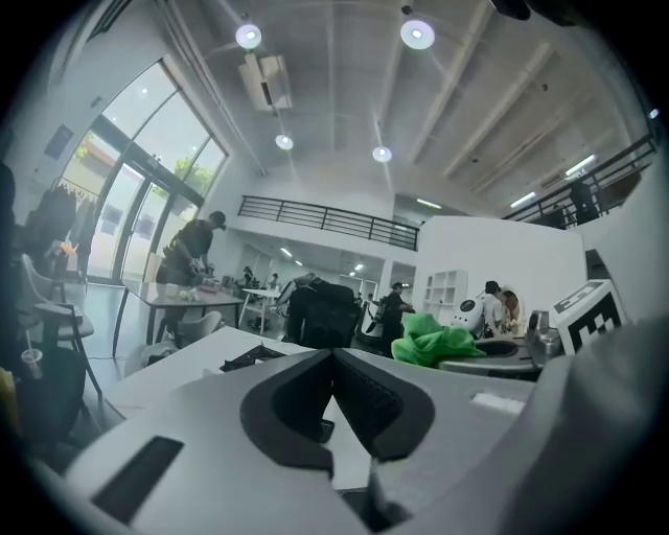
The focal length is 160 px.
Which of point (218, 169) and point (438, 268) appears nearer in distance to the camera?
point (438, 268)

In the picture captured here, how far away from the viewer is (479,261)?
2095 millimetres

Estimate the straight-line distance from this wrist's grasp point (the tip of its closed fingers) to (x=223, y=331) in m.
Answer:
0.830

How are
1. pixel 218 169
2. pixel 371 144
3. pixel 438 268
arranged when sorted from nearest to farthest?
1. pixel 438 268
2. pixel 218 169
3. pixel 371 144

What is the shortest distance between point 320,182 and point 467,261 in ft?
15.555

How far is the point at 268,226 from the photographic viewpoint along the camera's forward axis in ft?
15.277

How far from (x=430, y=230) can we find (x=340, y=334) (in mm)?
4060

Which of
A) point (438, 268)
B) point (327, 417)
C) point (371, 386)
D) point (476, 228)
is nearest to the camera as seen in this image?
point (371, 386)

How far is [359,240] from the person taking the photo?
14.974ft

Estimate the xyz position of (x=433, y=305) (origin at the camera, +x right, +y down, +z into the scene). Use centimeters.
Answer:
(207.6, 74.0, 291.7)

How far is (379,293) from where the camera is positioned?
4.321 m

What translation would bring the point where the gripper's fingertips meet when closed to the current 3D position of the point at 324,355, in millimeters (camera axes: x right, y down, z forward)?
(-13, 4, -12)

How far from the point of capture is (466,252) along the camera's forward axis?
2427mm

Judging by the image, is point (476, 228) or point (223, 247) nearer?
point (476, 228)

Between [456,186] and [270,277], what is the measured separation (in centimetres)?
832.3

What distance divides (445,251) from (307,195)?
4.266 metres

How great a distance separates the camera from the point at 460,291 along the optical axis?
2.233m

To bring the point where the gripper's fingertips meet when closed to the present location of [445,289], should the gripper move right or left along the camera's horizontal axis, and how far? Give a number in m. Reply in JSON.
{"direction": "right", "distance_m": 2.062}

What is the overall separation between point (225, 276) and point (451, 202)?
8.297 m

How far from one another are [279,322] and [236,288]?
2454 millimetres

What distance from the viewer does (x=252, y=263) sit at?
6180 mm

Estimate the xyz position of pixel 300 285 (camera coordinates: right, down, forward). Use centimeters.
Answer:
(-43.8, 21.6, 212.3)

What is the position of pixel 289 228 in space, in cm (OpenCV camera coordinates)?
(-132.7, -126.8, 463.8)

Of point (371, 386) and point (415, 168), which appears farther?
point (415, 168)

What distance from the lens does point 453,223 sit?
2970 mm

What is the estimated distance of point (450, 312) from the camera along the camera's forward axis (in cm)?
231.6

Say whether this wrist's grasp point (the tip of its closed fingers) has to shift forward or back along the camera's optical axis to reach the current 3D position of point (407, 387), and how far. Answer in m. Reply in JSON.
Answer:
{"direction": "back", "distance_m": 0.048}
